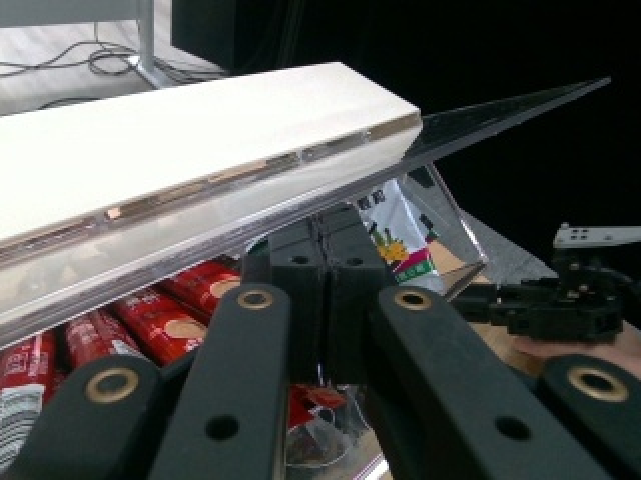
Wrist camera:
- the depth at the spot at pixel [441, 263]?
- 24.3 centimeters
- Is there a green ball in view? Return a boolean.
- false
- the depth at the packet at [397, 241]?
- 23.3 centimeters
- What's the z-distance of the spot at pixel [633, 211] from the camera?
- 118.0 centimeters
